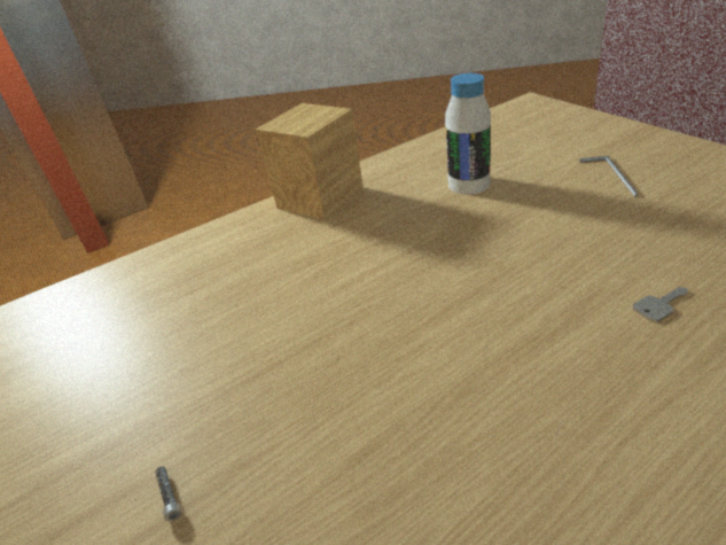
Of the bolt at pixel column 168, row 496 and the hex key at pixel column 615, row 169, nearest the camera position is the bolt.
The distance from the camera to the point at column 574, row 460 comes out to 28.3 cm.
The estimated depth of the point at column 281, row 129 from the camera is 49.7 cm.
